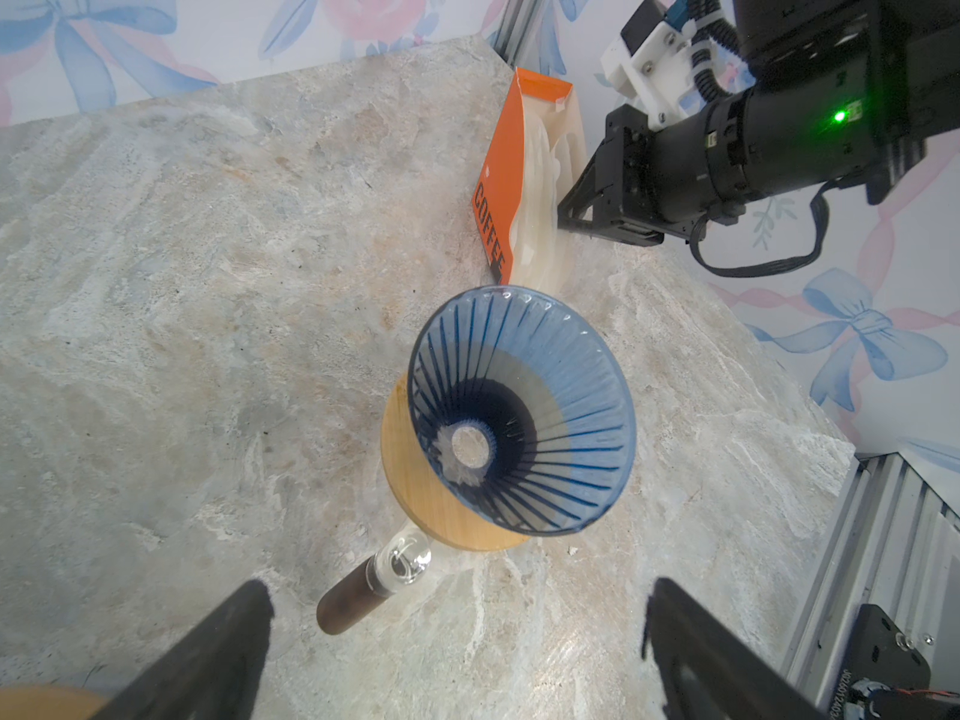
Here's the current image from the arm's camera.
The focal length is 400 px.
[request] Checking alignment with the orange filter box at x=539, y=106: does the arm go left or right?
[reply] right
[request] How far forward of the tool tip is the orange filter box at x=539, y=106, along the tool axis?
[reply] 33.7 cm
